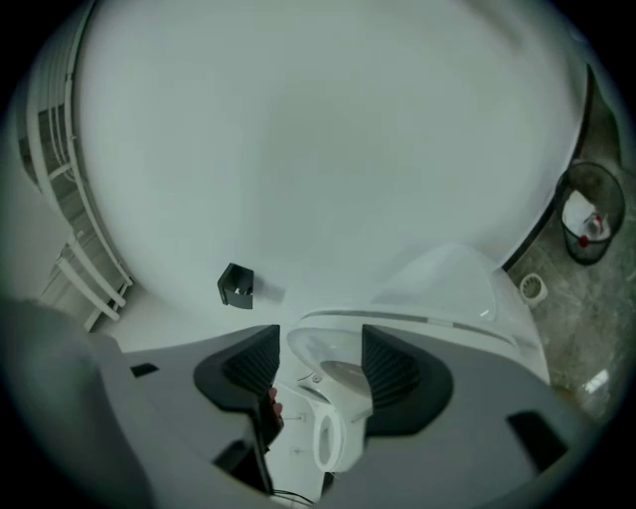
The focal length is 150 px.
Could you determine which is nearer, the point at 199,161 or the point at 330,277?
the point at 199,161

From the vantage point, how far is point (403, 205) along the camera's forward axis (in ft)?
1.06

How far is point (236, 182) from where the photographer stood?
336 mm

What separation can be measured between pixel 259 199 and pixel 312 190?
5.54 inches

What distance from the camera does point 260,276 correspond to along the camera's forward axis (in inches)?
22.05

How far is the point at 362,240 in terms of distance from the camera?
0.40 metres

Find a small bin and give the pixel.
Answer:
(591, 224)

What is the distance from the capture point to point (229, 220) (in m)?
0.41

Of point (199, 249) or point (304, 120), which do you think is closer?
point (304, 120)

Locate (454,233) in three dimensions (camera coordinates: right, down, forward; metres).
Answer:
(0.388, -0.058, 0.338)

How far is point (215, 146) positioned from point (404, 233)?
21.11 inches

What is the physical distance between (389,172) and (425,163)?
88 millimetres

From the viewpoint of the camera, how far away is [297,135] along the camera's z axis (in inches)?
10.30

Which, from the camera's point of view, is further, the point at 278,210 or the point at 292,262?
the point at 292,262

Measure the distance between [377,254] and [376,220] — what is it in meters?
0.11

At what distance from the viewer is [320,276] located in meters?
0.52

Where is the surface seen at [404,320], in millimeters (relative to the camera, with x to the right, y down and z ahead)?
(92, 71, 138)

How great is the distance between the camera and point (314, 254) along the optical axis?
45.7 cm
